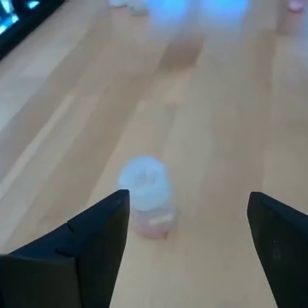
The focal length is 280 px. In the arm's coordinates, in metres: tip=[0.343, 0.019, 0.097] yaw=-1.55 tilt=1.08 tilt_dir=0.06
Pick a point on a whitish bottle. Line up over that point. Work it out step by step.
Whitish bottle: pixel (148, 196)
Where the gripper would land: (192, 288)
Offset right in the picture ~ -0.025 m
Offset up in the picture ~ 0.042 m
Picture right, in the arm's axes = (cos(yaw), sin(yaw)) = (cos(-1.55), sin(-1.55)) = (0.021, -1.000)
Picture up, in the arm's axes = (-sin(yaw), cos(yaw)) = (1.000, 0.021)
Move = offset right * picture right + offset up * picture up = -0.025 * (0.021, -1.000) + 0.042 * (1.000, 0.021) = (0.041, 0.026) m
Target = tip + move = (0.343, 0.019) + (0.041, 0.026) = (0.384, 0.045) m
Length of the move = sqrt(0.041**2 + 0.026**2) = 0.049 m
Lined up before moving (within 0.02 m)? 0.049 >= 0.02, so no
